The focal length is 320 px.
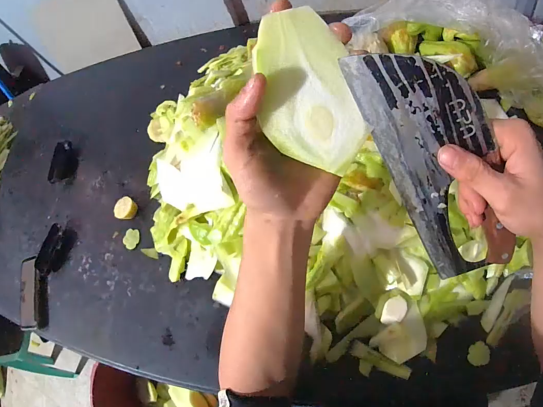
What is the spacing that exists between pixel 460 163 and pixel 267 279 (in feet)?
0.575

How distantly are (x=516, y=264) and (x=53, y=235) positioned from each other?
0.821 meters

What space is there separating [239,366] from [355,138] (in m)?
0.236

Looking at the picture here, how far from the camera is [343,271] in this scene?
376 millimetres

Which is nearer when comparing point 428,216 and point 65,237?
point 428,216

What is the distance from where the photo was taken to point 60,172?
2.043 ft

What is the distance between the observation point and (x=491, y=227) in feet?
0.702

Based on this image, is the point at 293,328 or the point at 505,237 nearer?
the point at 505,237

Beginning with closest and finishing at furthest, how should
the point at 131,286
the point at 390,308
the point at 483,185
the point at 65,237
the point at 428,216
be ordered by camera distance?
the point at 483,185
the point at 428,216
the point at 390,308
the point at 131,286
the point at 65,237

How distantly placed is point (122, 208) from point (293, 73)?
1.440 ft

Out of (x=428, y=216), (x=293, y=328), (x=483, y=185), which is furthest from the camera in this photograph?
(x=293, y=328)

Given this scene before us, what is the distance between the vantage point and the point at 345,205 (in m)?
0.370

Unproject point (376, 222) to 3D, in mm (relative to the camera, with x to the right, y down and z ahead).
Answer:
(124, 23, 364)

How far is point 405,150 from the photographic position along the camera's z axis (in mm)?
210

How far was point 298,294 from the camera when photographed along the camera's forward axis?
0.282 m

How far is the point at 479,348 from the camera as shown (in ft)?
1.010

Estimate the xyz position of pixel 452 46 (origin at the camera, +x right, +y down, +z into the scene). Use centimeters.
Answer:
(31.4, -27.7, 44.1)

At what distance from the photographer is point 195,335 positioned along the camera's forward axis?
0.425 meters

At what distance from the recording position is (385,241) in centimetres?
36.4

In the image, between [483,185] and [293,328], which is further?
[293,328]

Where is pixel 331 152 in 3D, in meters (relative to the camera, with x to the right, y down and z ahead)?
(0.041, -0.035, 0.213)

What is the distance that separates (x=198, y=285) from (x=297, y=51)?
1.177ft

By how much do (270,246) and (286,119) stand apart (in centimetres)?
10.0
